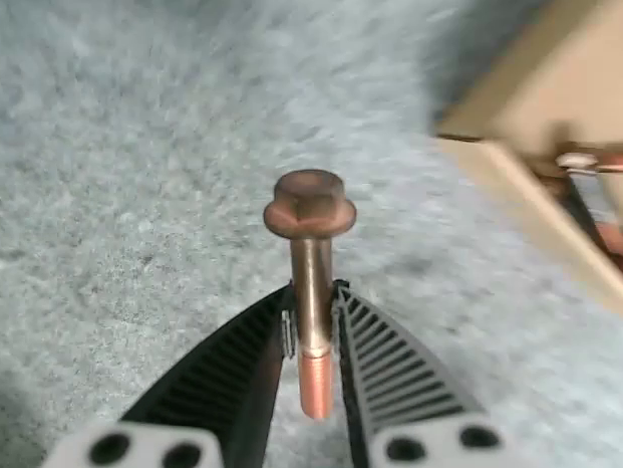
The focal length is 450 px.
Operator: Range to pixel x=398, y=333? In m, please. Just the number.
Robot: 0.105
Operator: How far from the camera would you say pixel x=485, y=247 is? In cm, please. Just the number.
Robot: 25.1
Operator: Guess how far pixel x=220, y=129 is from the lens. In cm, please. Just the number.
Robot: 21.4
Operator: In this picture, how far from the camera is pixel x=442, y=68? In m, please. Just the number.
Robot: 0.222
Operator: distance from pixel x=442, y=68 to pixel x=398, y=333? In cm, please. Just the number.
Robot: 16.2
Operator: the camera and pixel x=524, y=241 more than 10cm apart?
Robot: Yes
